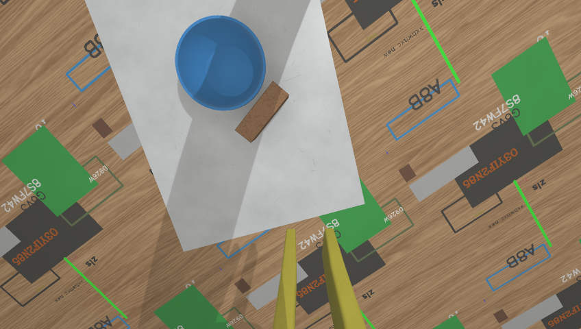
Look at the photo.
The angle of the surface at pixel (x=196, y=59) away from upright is 29°.
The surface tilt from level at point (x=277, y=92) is 0°.
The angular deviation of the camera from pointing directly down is 11°.
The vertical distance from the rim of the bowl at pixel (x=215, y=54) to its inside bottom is 4 centimeters.
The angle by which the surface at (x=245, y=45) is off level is 58°.
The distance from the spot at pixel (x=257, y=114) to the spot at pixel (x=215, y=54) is 10 centimeters.
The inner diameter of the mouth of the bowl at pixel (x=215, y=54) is 9 centimeters.
